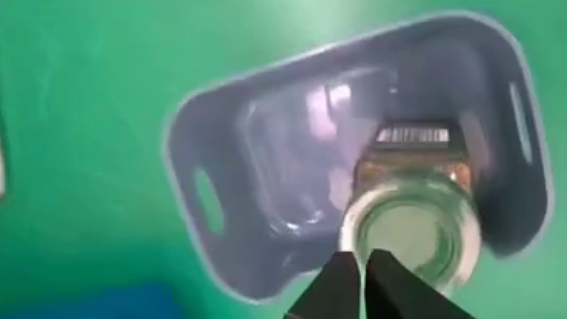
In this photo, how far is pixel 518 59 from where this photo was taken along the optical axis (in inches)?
6.96

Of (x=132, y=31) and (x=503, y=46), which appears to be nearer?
(x=503, y=46)

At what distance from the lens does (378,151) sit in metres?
0.183

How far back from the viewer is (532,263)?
0.830 feet

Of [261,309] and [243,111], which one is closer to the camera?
[243,111]

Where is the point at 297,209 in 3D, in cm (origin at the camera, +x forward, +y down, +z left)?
(27.7, 2.8, -0.8)

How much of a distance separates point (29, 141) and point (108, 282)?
103 millimetres

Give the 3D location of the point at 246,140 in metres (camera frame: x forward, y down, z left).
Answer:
(0.274, -0.010, 0.019)

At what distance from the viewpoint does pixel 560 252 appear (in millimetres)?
248

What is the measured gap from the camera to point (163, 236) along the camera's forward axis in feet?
1.036

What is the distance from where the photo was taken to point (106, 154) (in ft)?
1.024

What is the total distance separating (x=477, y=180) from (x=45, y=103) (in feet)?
0.835

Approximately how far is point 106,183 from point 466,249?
9.51 inches

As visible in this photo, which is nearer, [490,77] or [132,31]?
[490,77]

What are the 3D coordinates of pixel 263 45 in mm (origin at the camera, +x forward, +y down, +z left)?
(268, -59, 10)

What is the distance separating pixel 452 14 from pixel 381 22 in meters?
0.070

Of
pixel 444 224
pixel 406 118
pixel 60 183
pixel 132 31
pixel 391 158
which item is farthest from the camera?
pixel 60 183

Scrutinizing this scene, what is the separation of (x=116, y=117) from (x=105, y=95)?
1.3cm

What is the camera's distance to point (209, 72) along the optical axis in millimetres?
280

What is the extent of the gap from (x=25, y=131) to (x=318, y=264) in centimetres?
20.6

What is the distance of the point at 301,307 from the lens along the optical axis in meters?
0.076

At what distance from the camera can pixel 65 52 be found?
0.994 feet

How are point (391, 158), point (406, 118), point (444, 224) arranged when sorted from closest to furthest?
point (444, 224), point (391, 158), point (406, 118)
